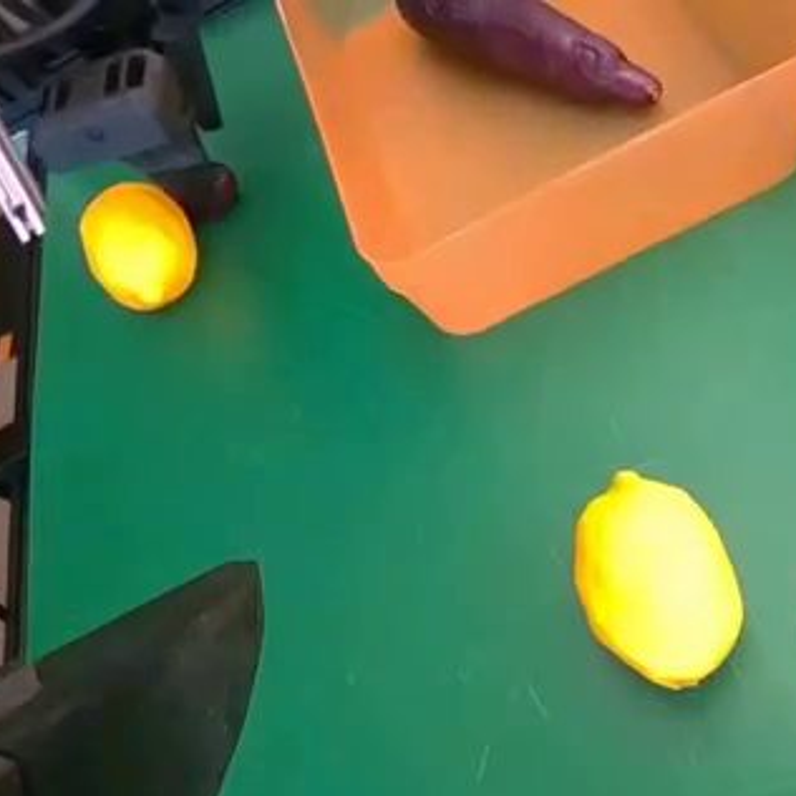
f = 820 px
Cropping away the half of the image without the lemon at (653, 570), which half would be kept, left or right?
right
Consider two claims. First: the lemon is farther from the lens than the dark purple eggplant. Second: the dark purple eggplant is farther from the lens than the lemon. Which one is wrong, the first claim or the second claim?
the first claim
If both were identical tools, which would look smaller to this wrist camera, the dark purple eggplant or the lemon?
the dark purple eggplant
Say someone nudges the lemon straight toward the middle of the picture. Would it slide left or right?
left
